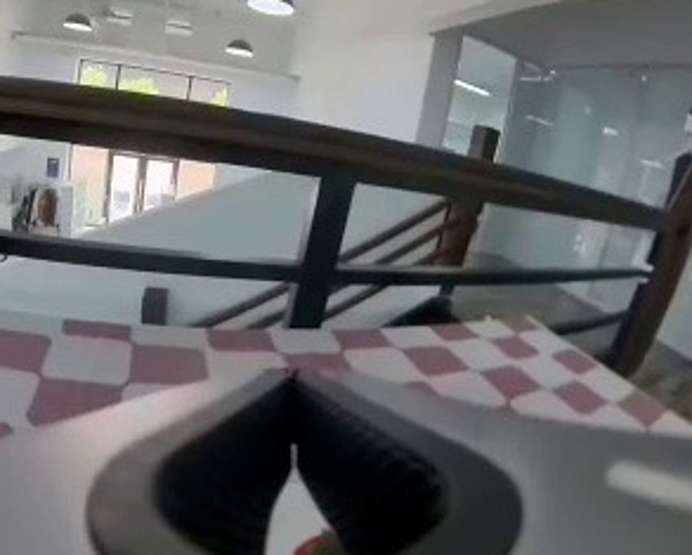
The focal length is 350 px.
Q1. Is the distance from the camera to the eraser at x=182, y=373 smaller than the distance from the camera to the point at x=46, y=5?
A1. No eraser visible

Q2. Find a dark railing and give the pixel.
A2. x=230, y=128

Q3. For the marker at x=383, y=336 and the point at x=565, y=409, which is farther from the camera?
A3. Not visible

